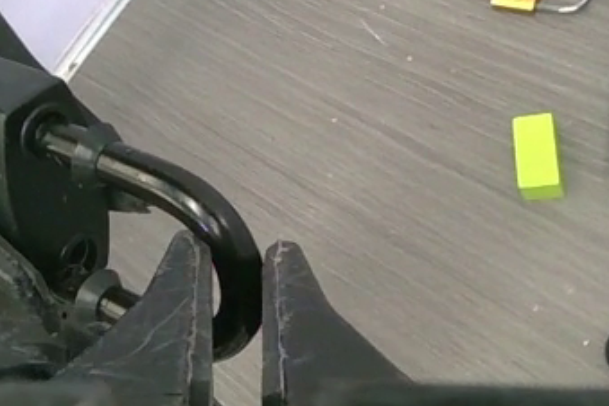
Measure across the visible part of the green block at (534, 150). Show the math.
Actual size ≈ 5.4 cm
Endpoints: (530, 116), (541, 198)
Size in the image = √((541 − 530)² + (198 − 116)²) = 83 px
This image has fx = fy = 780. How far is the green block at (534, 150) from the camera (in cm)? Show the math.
Distance from the camera = focal length × actual size / size in the image = 780 × 5.4 / 83 = 50.7 cm
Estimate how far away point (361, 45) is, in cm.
61.0
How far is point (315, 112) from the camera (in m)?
0.604
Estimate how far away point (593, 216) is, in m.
0.483
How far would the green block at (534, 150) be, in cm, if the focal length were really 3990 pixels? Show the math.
Distance from the camera = focal length × actual size / size in the image = 3990 × 5.4 / 83 = 259.6 cm
